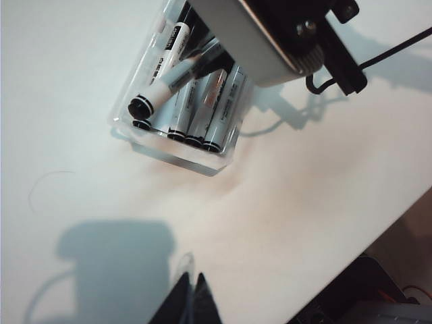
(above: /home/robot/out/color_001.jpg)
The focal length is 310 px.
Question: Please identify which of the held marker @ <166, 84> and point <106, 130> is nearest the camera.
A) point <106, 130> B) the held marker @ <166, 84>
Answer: B) the held marker @ <166, 84>

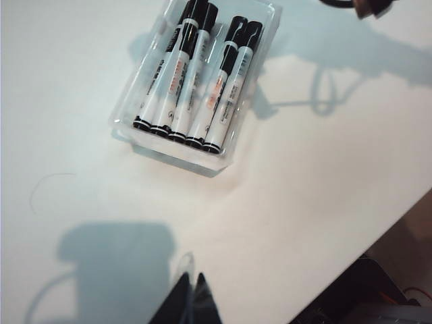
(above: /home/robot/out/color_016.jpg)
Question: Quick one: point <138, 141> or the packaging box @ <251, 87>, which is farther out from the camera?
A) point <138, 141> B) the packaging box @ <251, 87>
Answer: B) the packaging box @ <251, 87>

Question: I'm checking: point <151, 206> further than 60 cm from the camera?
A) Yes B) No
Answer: B) No

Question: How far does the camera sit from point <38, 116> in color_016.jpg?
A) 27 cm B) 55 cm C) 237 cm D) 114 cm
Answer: A) 27 cm

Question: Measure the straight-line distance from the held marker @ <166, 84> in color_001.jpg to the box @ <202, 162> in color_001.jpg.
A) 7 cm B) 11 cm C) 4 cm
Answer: A) 7 cm

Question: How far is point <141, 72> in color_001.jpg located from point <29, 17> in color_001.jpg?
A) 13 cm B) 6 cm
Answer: A) 13 cm

